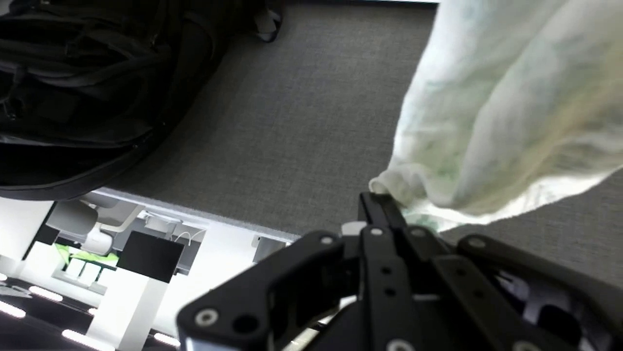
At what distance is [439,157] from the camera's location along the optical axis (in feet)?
0.526

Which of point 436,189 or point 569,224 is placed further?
point 569,224

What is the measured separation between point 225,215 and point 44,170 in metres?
0.222

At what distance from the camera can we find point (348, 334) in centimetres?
8.3

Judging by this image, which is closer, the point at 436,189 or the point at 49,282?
the point at 436,189

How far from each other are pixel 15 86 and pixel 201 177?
23.7cm

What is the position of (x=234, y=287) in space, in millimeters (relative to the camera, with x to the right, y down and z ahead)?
(-21, 30, 96)

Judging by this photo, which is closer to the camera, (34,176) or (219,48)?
(34,176)

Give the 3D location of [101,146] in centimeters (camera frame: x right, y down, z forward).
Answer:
(-24.7, -3.6, 41.6)

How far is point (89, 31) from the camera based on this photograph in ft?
1.384

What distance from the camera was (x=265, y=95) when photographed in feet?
1.878

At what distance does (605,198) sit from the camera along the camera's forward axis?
42.0 cm

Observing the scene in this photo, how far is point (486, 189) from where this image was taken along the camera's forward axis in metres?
0.146

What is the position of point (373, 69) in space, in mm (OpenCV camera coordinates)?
(93, -166, 554)

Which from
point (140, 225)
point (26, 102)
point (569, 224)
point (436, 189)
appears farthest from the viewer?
point (140, 225)

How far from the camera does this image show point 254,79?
0.590 metres

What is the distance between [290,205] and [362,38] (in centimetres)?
30.1

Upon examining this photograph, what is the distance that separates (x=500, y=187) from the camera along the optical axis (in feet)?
0.474

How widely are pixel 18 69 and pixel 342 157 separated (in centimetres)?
38.5

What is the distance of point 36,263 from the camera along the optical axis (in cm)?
535.6

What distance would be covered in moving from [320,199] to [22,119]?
35.2cm

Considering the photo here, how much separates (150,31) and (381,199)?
0.452 metres

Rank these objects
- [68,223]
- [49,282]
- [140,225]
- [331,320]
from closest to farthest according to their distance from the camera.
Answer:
[331,320]
[68,223]
[140,225]
[49,282]
